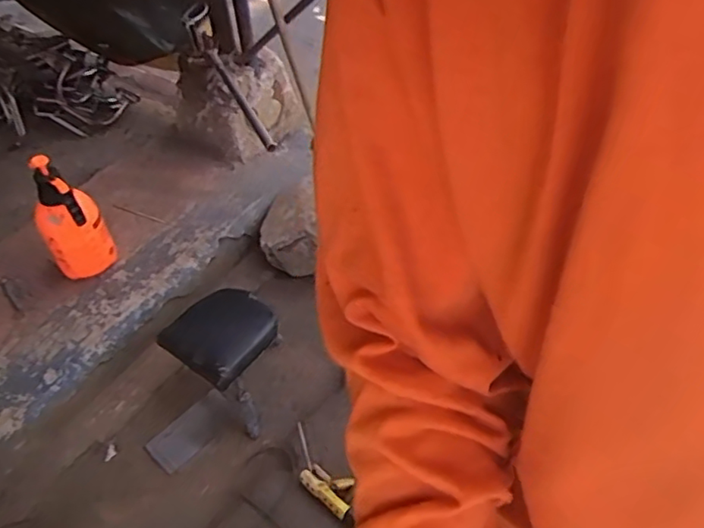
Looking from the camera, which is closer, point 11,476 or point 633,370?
point 633,370

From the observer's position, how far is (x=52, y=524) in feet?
4.012

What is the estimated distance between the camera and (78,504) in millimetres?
1261

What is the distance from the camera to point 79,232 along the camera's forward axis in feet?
4.382

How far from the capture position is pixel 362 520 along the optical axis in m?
0.314

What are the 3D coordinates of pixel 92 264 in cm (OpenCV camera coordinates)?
(-60.0, 0.1, 140.0)

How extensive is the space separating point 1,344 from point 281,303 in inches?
25.03

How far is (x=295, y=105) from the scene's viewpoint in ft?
5.869

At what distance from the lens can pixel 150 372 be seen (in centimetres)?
142.1

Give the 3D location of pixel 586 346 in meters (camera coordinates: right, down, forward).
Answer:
(0.076, 0.027, 0.194)

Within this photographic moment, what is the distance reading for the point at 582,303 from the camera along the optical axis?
18.5cm

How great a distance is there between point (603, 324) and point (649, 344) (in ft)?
0.045

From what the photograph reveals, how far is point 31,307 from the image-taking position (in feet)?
4.632

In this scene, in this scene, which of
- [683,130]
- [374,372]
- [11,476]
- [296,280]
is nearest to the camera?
[683,130]

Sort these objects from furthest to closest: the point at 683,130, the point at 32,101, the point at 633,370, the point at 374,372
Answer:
the point at 32,101, the point at 374,372, the point at 633,370, the point at 683,130

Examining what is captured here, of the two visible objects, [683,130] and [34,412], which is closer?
[683,130]

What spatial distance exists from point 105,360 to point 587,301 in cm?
132.8

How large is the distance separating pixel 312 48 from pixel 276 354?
1.406 m

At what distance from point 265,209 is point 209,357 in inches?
20.87

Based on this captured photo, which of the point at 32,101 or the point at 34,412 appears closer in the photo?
the point at 34,412

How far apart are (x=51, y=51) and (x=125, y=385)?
3.687ft

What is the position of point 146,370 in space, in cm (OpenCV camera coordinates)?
(-48.2, 25.0, 142.0)

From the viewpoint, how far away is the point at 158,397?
1.403 meters
